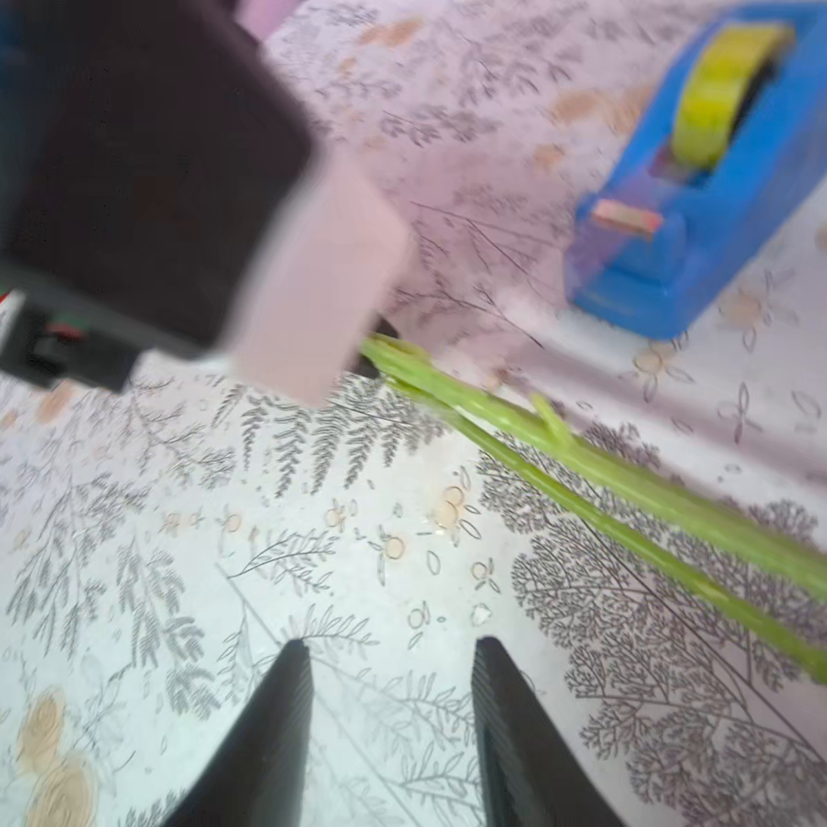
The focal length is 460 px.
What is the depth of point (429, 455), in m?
0.202
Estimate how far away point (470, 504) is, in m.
0.184
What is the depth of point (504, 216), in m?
0.251
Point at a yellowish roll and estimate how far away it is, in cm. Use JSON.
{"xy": [745, 47], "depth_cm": 15.4}
